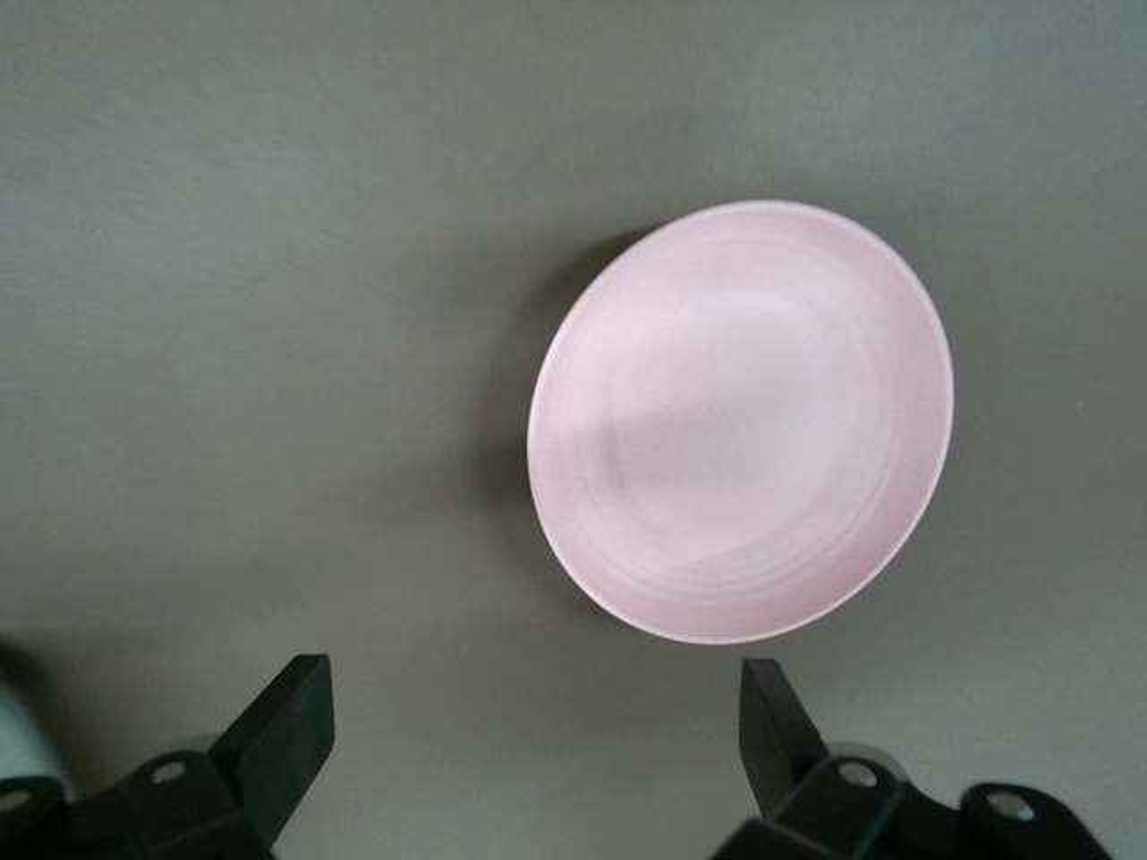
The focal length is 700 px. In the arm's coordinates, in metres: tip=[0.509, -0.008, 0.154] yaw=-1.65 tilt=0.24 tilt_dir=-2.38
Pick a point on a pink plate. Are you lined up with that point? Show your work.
Pink plate: at (739, 421)
Spot straight below the gripper: (492, 488)
Offset right in the picture ≈ 0.117 m
Offset up in the picture ≈ 0.025 m
Picture right, in the arm's axes = (cos(yaw), sin(yaw)) = (cos(-1.65), sin(-1.65)) = (-0.079, -0.997)
Picture up, in the arm's axes = (-sin(yaw), cos(yaw)) = (0.997, -0.079)
Move = offset right · picture right + offset up · picture up = 0.117 · (-0.079, -0.997) + 0.025 · (0.997, -0.079) = (0.016, -0.119) m
New position = tip + move = (0.509, -0.008) + (0.016, -0.119) = (0.525, -0.127) m
Length of the move = √(0.016² + (-0.119)²) = 0.120 m
Lined up (within 0.02 m)? 0.120 ≥ 0.02, so no
